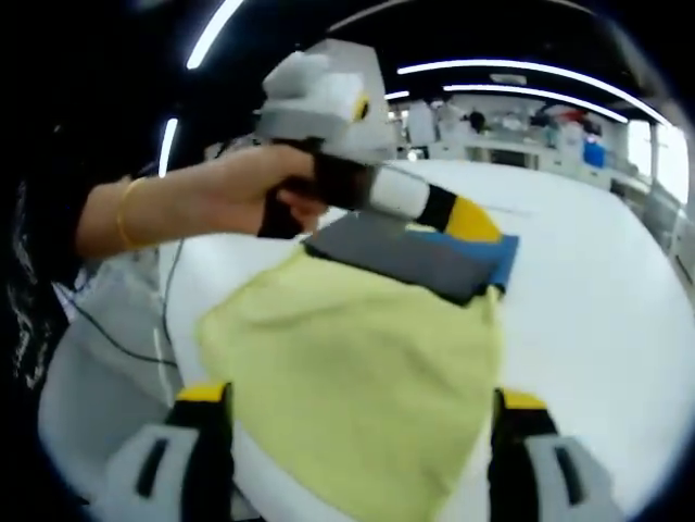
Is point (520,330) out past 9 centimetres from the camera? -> Yes.
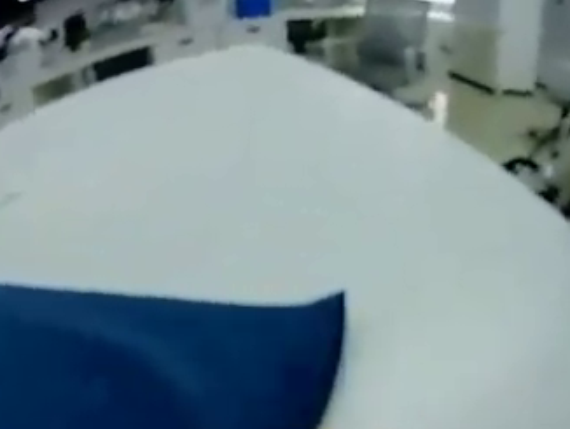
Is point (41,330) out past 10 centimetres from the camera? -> Yes.
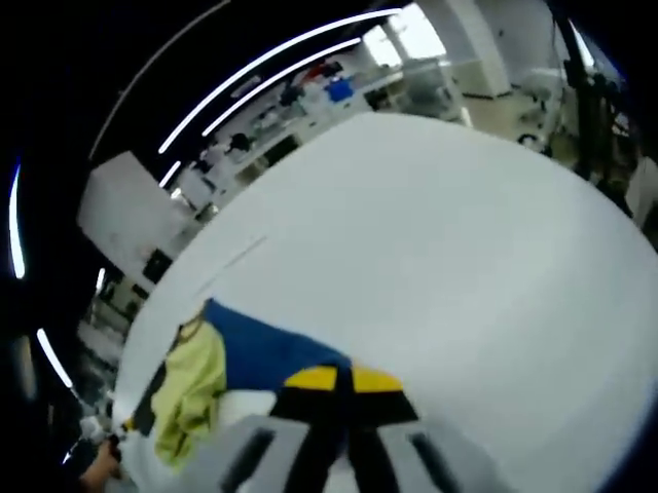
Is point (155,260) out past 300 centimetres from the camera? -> No.
